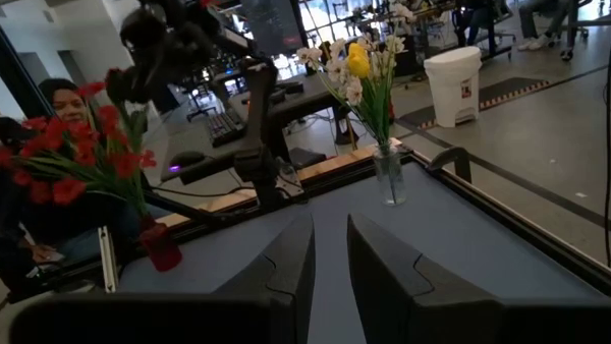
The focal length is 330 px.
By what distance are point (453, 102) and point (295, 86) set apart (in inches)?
85.36

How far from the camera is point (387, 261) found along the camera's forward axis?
71mm

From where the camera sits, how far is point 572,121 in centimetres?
257.4

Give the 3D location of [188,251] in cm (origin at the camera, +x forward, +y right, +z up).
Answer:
(74.1, -26.3, -18.0)

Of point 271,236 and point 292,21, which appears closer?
point 271,236

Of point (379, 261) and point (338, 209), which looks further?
point (338, 209)

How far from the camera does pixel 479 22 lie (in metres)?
4.371

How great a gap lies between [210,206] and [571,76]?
13.040ft

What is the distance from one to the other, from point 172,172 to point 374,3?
14.232ft

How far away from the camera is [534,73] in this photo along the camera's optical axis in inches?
145.91

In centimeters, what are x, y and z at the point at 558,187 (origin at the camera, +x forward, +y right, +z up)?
(193.8, 148.0, -9.3)

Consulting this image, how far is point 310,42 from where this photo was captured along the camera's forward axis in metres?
1.084

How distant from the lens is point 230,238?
745 millimetres

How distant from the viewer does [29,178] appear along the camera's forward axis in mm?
547

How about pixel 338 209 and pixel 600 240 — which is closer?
pixel 338 209

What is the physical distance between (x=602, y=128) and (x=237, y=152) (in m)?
2.787

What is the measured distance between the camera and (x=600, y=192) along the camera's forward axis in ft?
5.920
